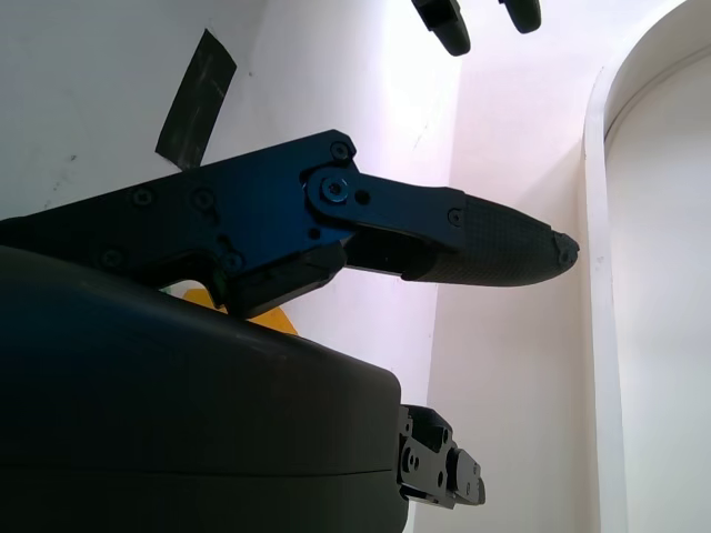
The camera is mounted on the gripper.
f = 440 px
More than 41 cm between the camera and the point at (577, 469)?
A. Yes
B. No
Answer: A. Yes
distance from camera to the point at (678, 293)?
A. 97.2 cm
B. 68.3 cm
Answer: B. 68.3 cm
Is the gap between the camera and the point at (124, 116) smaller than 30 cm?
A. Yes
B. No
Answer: A. Yes
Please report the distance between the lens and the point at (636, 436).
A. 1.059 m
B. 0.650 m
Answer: B. 0.650 m
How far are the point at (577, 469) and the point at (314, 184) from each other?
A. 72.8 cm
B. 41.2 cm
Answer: A. 72.8 cm
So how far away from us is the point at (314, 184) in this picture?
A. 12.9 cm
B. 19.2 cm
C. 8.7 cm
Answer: C. 8.7 cm
